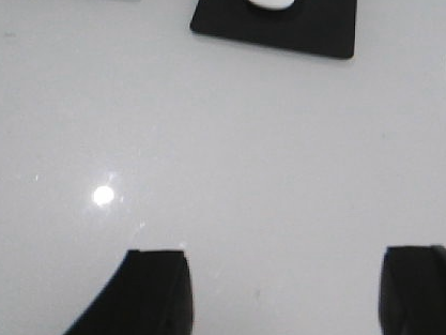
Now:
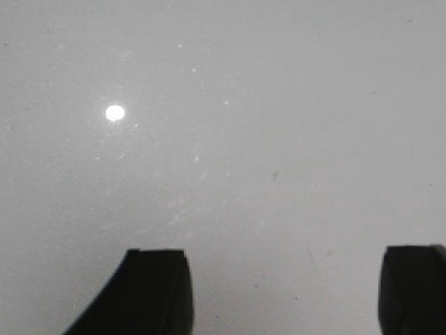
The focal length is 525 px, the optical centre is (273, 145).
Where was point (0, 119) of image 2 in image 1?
out of view
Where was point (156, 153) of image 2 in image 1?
hidden
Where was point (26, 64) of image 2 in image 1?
[15, 189]
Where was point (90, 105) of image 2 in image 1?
[75, 228]
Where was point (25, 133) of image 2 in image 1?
[10, 259]
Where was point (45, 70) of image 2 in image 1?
[33, 194]
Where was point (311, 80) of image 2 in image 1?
[291, 197]
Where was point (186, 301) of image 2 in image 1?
on the gripper
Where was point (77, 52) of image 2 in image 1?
[65, 175]
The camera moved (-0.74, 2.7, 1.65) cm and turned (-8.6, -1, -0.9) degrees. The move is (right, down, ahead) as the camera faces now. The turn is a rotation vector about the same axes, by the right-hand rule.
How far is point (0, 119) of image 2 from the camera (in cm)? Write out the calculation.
In image 1: out of view, so can't triangulate
Depth by eye ≈ 34.8 cm
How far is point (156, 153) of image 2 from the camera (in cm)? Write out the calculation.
In image 1: hidden, so can't triangulate
Depth by eye ≈ 34.9 cm
